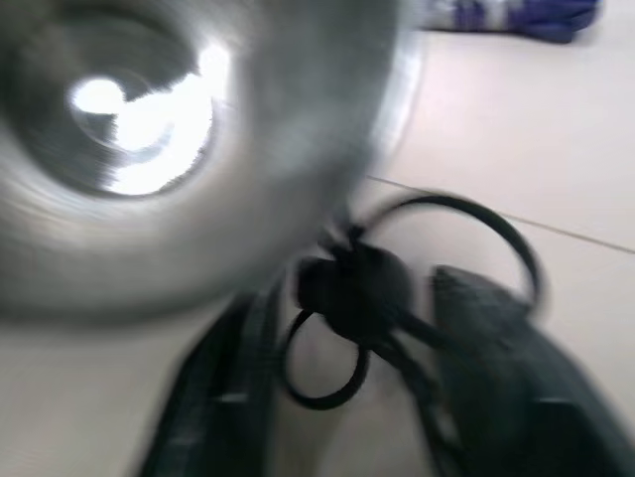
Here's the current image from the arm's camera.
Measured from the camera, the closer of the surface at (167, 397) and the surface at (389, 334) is the surface at (167, 397).
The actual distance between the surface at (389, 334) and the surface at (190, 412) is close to 1.9 inches.
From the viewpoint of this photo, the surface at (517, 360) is 2.7 inches away.
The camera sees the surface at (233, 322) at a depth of 3.0 inches.
